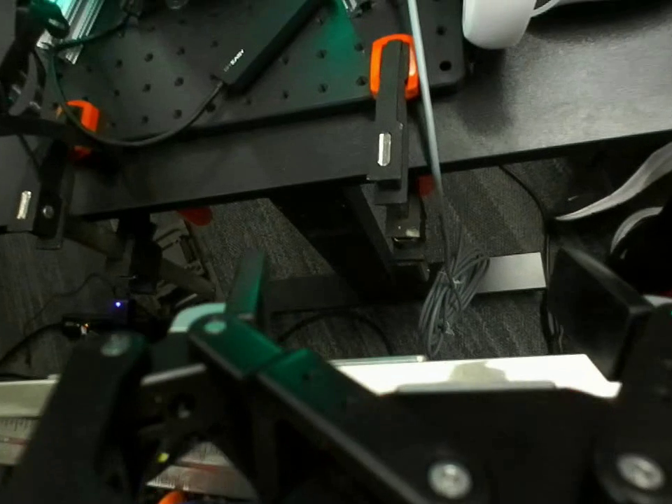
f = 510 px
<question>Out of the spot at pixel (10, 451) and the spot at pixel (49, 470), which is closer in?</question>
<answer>The spot at pixel (49, 470)</answer>
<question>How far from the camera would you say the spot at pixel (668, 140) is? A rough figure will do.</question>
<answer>About 28 cm</answer>
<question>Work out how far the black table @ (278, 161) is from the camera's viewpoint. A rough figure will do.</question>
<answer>About 33 cm</answer>
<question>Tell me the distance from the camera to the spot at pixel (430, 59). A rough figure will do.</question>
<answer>About 31 cm</answer>
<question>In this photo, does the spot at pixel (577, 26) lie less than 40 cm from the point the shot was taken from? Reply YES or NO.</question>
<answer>YES</answer>
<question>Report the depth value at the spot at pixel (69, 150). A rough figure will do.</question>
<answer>About 34 cm</answer>
